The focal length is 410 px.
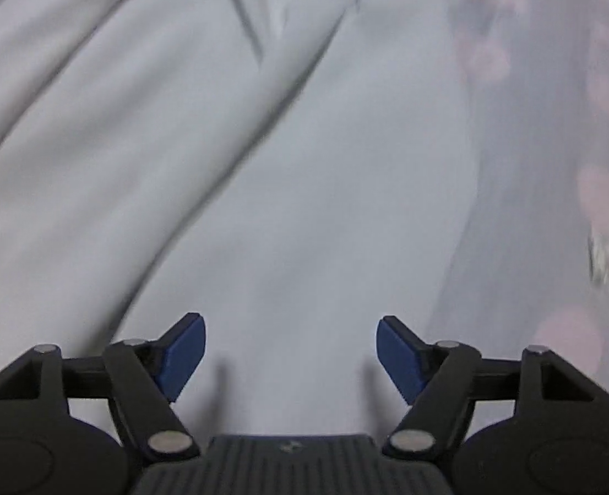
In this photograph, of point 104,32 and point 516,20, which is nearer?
point 104,32

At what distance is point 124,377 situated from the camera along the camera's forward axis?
7.7cm

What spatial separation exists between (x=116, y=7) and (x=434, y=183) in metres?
0.297

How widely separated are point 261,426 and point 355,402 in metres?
0.052

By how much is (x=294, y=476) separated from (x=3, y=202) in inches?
10.37

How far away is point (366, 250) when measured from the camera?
241 millimetres

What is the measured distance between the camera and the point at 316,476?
0.051 m

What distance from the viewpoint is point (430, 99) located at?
283mm

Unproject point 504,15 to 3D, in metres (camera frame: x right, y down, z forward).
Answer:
(0.207, -0.233, 0.336)

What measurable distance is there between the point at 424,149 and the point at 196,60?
0.176 m

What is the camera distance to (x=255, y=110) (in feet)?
0.863

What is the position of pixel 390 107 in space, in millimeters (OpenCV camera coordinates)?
(62, -99, 276)

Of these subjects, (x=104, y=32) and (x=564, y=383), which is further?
(x=104, y=32)

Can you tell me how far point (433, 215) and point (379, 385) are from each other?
0.110 meters

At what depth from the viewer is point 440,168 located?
0.863ft

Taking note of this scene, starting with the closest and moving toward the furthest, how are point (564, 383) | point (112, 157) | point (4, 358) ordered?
point (564, 383)
point (4, 358)
point (112, 157)

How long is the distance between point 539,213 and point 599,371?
0.416 feet

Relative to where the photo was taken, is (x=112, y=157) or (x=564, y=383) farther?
(x=112, y=157)

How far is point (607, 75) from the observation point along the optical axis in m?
0.337

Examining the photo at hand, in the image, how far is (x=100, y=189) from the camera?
8.99 inches

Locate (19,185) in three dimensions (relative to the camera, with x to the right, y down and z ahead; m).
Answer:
(-0.187, -0.038, 0.222)

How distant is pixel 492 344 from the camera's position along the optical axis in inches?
9.06

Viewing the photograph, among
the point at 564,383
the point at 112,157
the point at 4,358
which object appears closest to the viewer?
the point at 564,383
